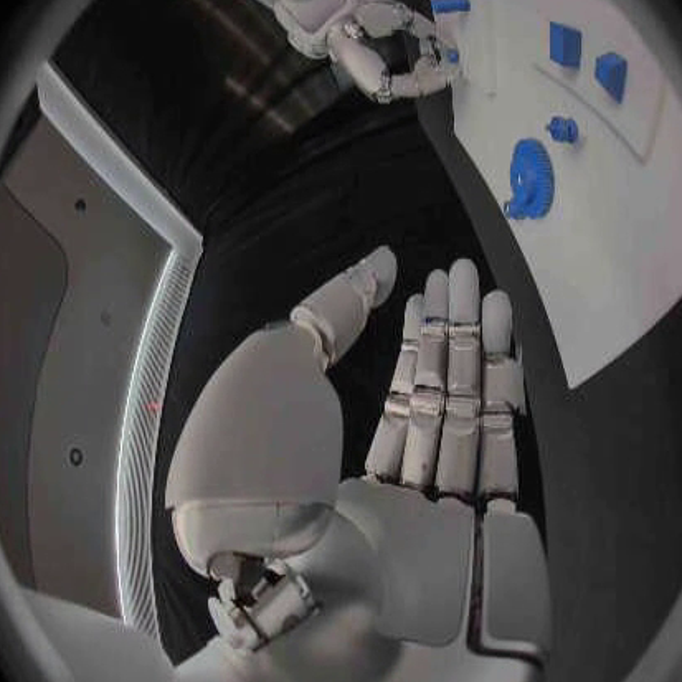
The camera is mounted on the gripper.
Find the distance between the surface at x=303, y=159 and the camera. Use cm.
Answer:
Somewhere near 128.8 centimeters.
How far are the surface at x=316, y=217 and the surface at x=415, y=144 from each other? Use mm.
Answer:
It's about 625 millimeters.
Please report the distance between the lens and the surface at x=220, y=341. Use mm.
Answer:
Roughly 1083 millimeters from the viewpoint.
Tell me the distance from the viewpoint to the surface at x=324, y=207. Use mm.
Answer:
Roughly 1094 millimeters from the viewpoint.
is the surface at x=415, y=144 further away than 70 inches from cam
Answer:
No.
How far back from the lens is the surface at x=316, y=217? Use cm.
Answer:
Somewhere near 109.2 centimeters.
